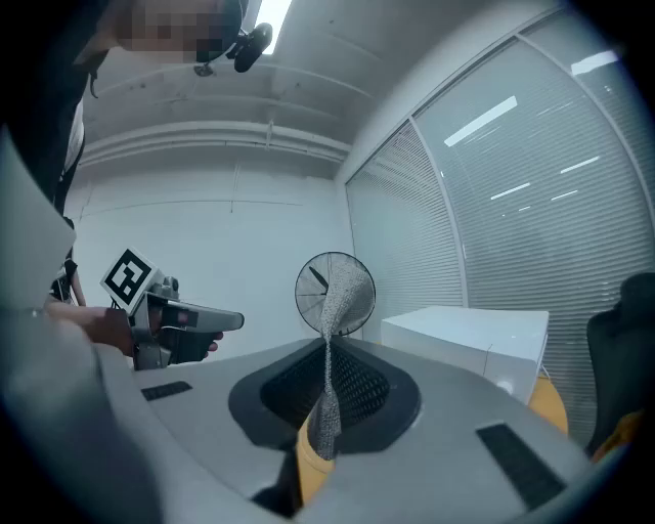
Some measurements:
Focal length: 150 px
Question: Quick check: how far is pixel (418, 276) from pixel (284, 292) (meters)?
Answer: roughly 1.25 meters

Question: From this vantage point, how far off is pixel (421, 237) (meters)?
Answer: roughly 0.99 meters

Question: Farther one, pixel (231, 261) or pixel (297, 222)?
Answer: pixel (297, 222)

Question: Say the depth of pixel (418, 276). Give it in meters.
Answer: roughly 1.02 meters

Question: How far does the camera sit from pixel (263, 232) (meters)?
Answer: roughly 1.59 meters

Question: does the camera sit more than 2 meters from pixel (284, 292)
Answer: no

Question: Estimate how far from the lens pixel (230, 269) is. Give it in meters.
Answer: roughly 1.41 meters

